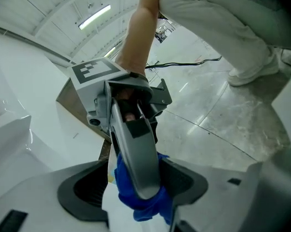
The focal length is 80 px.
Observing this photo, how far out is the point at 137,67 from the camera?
0.456ft

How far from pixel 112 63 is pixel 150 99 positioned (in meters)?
0.08

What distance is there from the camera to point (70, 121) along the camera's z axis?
569mm

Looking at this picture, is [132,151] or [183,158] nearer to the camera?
[132,151]

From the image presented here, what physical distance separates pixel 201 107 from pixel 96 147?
80.2 cm

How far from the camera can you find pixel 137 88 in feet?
0.36

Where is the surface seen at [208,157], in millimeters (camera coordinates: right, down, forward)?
(193, 122, 211)

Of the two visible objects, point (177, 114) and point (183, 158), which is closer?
point (183, 158)

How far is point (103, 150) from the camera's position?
2.189 ft

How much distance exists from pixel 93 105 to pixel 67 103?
2.789ft

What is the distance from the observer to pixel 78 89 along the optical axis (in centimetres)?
8.5

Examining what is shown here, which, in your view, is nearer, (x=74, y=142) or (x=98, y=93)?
(x=98, y=93)

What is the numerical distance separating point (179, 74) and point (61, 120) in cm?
119.3

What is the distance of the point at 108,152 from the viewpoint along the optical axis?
0.70 m

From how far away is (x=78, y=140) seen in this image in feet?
1.70

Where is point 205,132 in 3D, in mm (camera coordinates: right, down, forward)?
(218, 55, 272)

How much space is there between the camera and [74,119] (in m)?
0.63
